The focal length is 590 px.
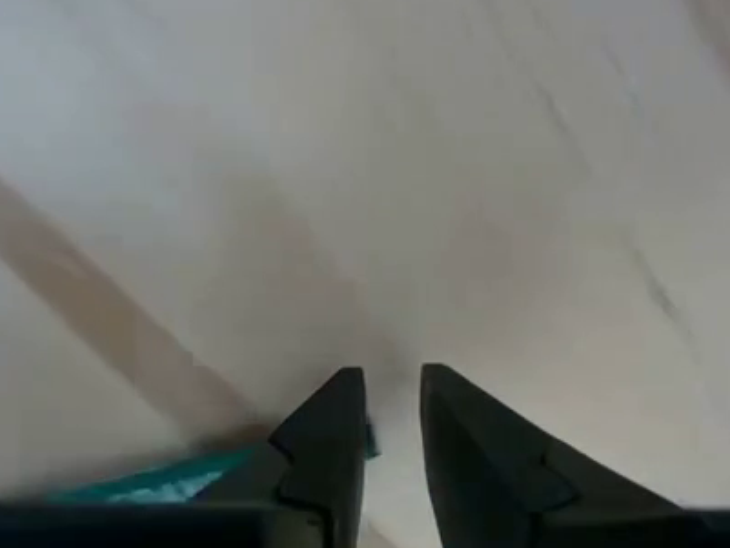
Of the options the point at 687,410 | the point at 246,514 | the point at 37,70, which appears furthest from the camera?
the point at 687,410

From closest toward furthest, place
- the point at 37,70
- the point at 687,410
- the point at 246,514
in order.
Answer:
the point at 246,514 → the point at 37,70 → the point at 687,410

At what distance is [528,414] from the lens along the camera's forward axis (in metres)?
0.12

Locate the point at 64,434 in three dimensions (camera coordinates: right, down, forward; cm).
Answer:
(-5.6, 3.0, 10.7)

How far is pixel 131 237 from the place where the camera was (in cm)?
10.1

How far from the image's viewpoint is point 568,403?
0.12 metres

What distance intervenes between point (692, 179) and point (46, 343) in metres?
0.12

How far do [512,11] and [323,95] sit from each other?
0.04 meters

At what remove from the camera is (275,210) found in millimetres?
104

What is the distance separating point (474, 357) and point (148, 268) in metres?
0.06

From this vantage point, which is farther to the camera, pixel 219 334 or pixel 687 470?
pixel 687 470

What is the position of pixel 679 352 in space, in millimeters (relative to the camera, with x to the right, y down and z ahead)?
(65, 16, 124)

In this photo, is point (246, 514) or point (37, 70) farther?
point (37, 70)

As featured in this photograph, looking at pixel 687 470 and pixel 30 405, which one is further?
pixel 687 470

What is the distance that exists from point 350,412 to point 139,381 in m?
0.05

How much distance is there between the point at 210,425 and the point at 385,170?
0.06m

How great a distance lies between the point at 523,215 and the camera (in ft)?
0.37

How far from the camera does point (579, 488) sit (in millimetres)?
63

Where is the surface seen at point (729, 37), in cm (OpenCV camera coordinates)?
(6.6, -4.3, 11.0)

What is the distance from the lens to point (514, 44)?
10.5 centimetres

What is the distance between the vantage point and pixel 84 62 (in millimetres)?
94

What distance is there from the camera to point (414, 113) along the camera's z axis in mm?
104
